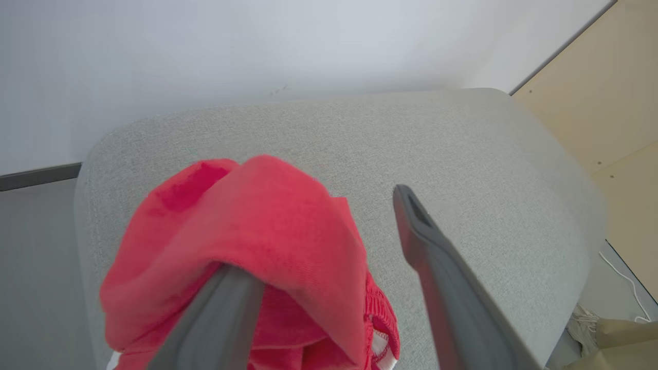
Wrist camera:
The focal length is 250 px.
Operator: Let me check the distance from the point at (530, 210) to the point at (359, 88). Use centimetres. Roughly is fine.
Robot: 48
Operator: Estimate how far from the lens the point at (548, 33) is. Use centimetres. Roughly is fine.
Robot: 79
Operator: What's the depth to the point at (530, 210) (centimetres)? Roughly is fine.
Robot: 41
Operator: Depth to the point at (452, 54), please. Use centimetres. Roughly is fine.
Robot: 69
